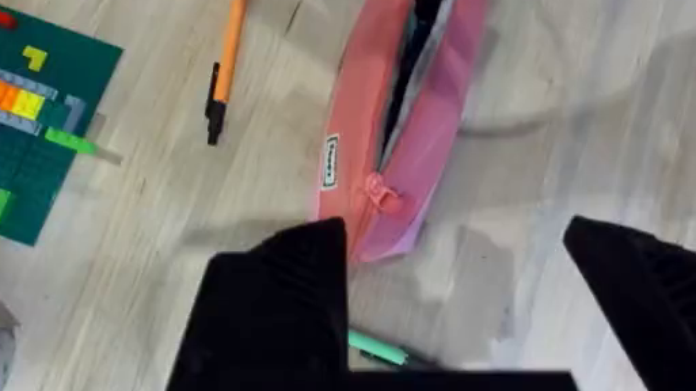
How far off is the green brick plate @ 44,178 from the green pen @ 381,346? -> ~0.274 m.
Measure the straight-line distance from the point at 120,200 to the orange pen @ 227,48. -> ~0.139 m.
From this vantage point, how far off is the point at 2,30? -> ~0.374 m.
Calculate the distance from the point at 179,113 to the point at 586,15. -> ~0.337 m.
Give the 3D distance separating the point at 130,167 and the point at 120,376. -> ~0.149 m.
